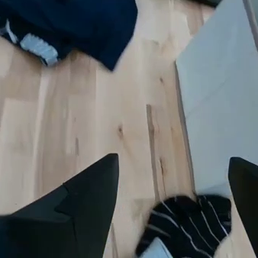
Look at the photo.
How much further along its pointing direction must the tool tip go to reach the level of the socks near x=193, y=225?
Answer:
about 7.7 inches
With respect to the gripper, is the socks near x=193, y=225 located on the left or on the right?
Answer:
right
